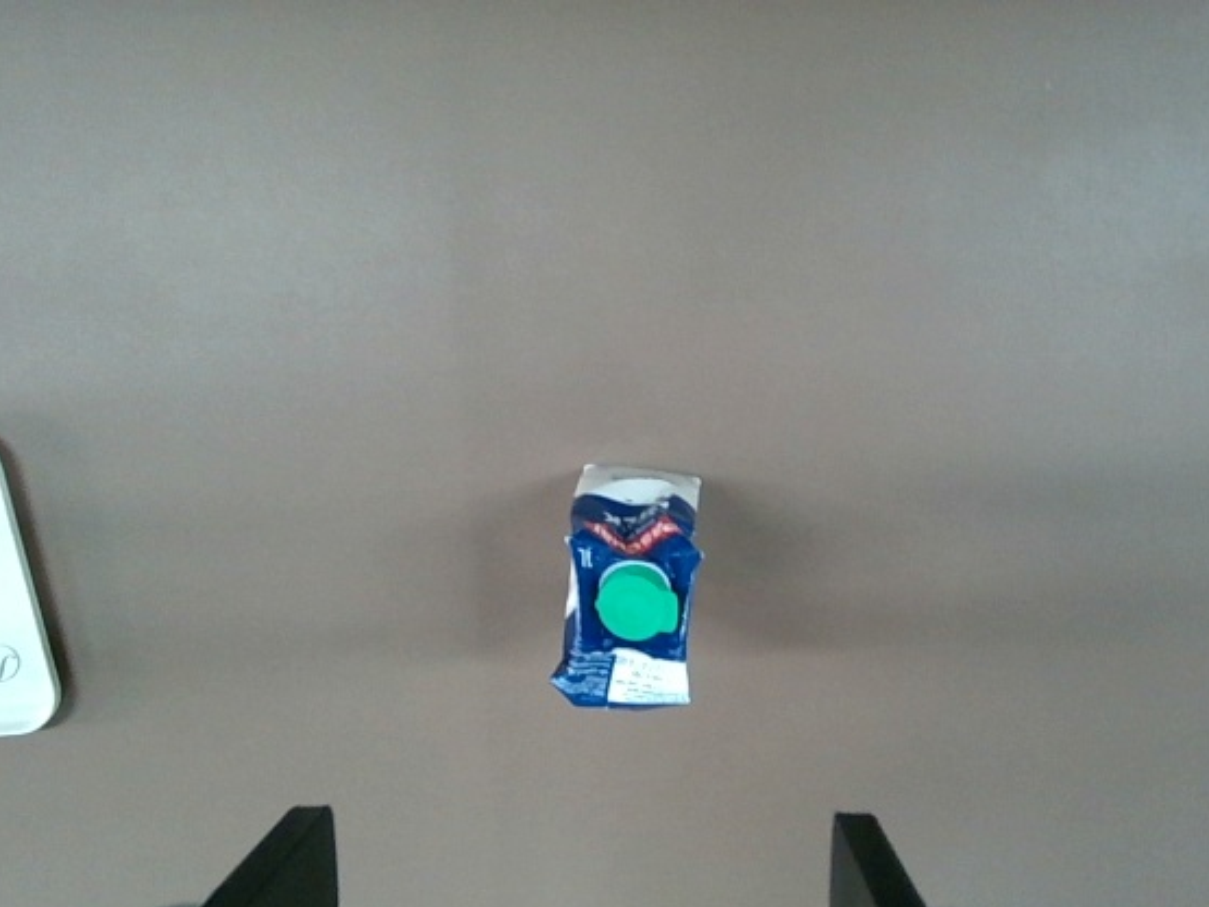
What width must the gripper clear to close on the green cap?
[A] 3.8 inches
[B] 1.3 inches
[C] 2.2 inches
B
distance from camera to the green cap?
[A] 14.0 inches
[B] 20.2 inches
A
